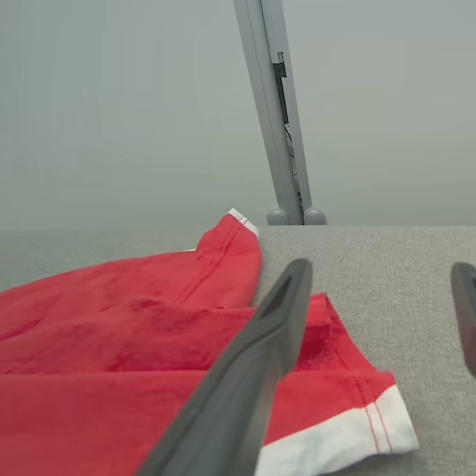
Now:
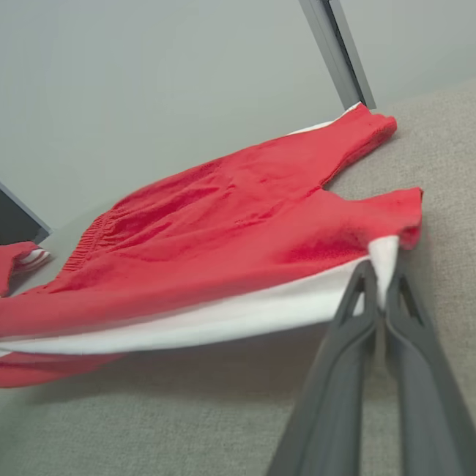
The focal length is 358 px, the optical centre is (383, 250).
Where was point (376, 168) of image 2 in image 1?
hidden
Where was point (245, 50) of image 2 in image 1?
[170, 97]
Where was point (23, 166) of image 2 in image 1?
out of view
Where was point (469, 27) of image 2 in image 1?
[425, 148]
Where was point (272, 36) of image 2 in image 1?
[206, 92]
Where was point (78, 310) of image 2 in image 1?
out of view
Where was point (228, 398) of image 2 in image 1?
out of view
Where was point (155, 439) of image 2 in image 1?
out of view
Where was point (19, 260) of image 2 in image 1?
out of view
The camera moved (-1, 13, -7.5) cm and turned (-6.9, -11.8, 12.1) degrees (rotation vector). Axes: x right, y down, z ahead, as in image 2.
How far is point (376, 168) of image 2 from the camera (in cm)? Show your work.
Match in image 1: hidden, so can't triangulate
Depth ≈ 29.0 cm
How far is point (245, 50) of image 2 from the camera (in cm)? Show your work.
Match in image 1: (170, 97)
Lens distortion: small
Without the rotation = (170, 97) rotated by (6.9, 11.8, -12.1) degrees = (223, 102)
Disparity in y = 102 - 50 = 52 px
Pixels from centre = 102 - 250 = -148 px
Depth = (focal length × move down - pixels from centre × move ahead) / disparity = (358 × 13 - (-148) × (-7.5)) / 52 = (4654 - 1110) / 52 = 3544 / 52 = 68.2 cm
